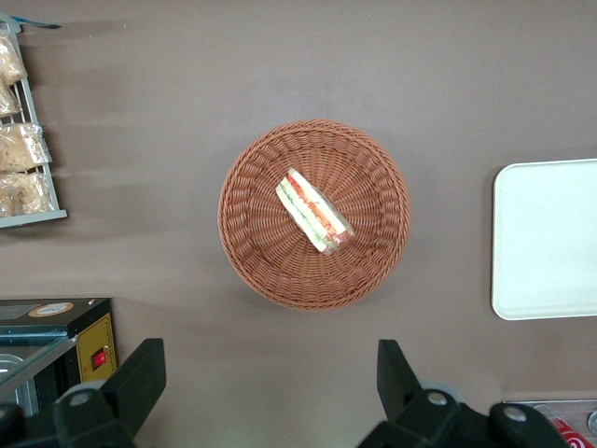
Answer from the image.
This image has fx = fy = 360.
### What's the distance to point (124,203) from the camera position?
612 mm

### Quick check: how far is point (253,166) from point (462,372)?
513 mm

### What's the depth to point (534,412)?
96 mm

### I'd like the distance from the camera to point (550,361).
635 mm

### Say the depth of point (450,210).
600 mm

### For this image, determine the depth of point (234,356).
650 mm

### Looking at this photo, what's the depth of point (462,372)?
642 mm

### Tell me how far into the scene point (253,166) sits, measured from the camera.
563 mm

